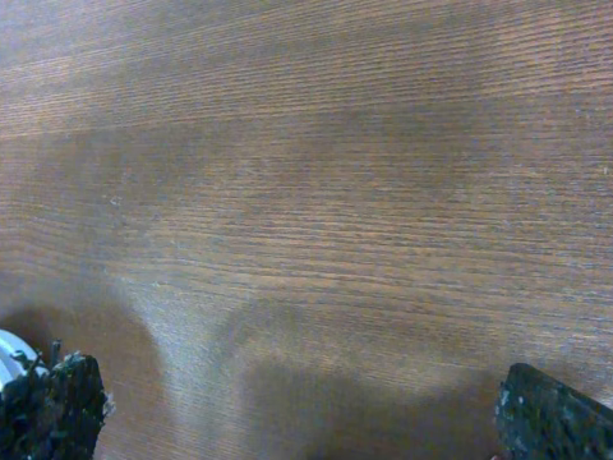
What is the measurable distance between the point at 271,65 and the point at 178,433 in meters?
0.23

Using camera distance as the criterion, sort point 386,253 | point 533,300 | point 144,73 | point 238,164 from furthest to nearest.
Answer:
point 144,73 → point 238,164 → point 386,253 → point 533,300

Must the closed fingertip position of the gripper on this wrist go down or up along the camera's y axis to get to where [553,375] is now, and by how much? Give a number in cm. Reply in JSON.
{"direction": "down", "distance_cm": 2.8}

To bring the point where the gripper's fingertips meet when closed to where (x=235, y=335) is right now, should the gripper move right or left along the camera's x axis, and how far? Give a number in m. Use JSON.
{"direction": "left", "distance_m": 0.041}

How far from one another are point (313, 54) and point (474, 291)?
15.3 centimetres

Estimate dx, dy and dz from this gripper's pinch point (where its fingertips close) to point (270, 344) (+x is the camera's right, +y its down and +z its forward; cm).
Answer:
(-2.0, 2.9, 13.5)

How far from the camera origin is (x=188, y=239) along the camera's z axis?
0.26m

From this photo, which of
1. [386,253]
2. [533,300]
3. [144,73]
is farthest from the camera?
[144,73]

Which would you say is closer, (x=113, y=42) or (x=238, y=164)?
(x=238, y=164)

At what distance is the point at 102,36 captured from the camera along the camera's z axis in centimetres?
30.0

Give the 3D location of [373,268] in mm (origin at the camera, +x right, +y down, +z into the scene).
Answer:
(34, 20, 210)

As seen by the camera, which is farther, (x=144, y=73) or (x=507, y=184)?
(x=144, y=73)

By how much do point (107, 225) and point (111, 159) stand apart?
0.152 ft

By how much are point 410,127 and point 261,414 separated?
0.17m

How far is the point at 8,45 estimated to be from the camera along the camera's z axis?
343mm

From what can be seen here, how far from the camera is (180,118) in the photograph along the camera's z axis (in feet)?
0.87

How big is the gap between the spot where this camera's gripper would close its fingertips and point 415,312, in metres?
0.12

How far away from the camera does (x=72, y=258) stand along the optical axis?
0.969 feet

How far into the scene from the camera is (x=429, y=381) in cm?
19.6

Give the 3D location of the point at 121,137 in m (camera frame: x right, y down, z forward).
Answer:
(-0.127, -0.064, 0.285)

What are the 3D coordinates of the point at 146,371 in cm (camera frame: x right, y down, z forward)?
(-10.2, 9.0, 26.2)

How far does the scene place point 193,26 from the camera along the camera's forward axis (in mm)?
267

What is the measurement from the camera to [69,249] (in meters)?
0.30

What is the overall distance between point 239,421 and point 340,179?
0.481 feet

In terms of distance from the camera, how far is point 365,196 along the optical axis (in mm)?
215

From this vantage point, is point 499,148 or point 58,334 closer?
point 499,148

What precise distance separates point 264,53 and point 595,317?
0.22 m
